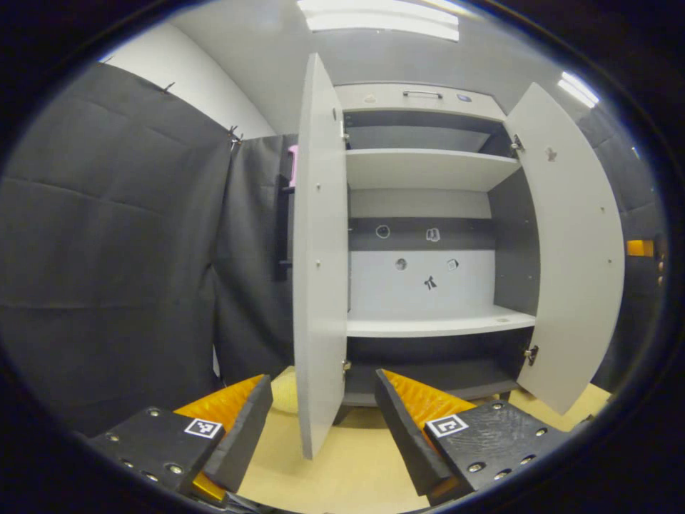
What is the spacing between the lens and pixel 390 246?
780mm

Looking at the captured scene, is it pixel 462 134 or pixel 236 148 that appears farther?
pixel 236 148

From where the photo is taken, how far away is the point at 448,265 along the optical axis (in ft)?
2.452

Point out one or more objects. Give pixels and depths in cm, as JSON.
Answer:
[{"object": "grey cabinet", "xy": [424, 100], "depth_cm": 50.4}]

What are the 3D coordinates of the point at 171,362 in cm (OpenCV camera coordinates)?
(-72.8, 52.1, 67.9)

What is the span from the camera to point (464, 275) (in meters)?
0.737

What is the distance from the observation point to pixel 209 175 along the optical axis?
1040 mm

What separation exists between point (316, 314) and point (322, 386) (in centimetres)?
13.2

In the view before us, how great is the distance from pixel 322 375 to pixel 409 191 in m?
0.730

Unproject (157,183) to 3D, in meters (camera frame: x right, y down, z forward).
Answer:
(-0.797, -0.373, 0.703)

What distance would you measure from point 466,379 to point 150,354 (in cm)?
113.8

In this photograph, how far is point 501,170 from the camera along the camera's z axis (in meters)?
0.522

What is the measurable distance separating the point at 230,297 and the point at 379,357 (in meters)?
0.783

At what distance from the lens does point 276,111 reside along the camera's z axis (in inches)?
100.36

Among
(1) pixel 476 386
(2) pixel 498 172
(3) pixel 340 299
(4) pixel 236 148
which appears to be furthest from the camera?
(4) pixel 236 148

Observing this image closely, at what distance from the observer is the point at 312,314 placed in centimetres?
24.6

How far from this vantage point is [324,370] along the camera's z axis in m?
0.285

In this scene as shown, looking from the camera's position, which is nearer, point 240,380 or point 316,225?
point 316,225
